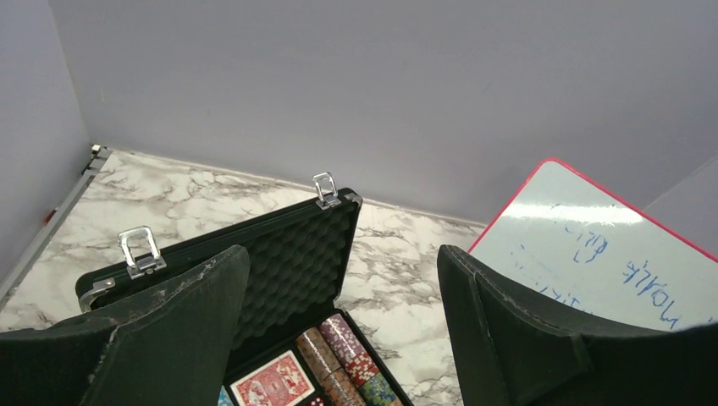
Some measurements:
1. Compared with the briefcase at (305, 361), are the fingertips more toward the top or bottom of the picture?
Top.
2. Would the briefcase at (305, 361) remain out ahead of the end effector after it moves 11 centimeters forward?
no
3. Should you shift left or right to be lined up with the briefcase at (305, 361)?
Left.
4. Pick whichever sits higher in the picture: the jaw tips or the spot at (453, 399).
The jaw tips.
